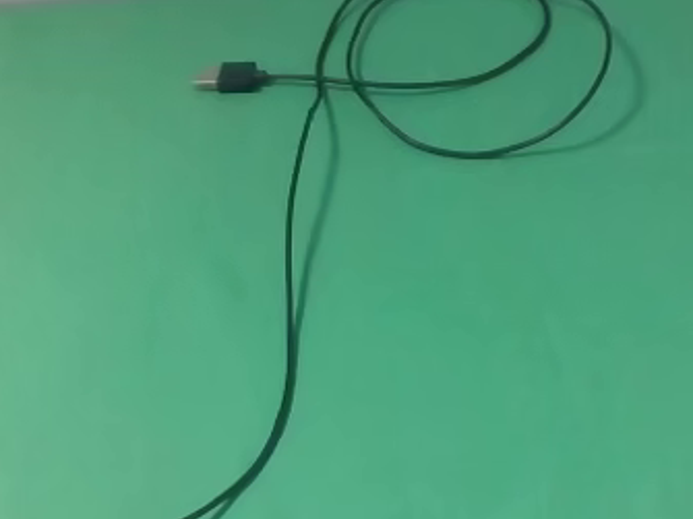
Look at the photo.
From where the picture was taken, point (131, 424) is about 475 millimeters away.
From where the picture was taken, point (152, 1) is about 693 millimeters away.
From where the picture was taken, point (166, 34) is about 669 millimeters away.
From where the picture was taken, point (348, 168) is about 570 millimeters away.
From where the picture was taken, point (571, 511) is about 420 millimeters away.
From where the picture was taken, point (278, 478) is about 447 millimeters away.
